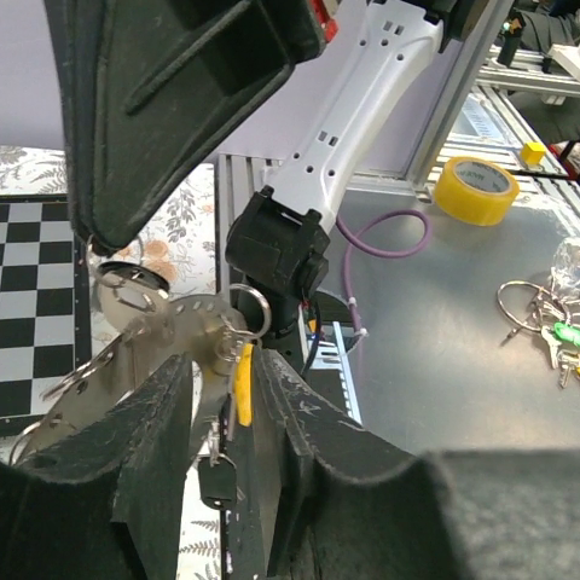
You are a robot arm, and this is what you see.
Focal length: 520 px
- Counting items across the picture from one side, which side, left or right, should you count from for the black key near (218,480) to be counted before the tape roll near (477,186)?
Options: left | right
- left
- With sorted(objs, key=lambda o: o.x), would the tape roll near (477,186) appear after or before a detection at the image's centre column?
Options: after | before
- after
- Does the black key near (218,480) fall short of being as close to the camera as the tape roll near (477,186)?
Options: yes | no
- no
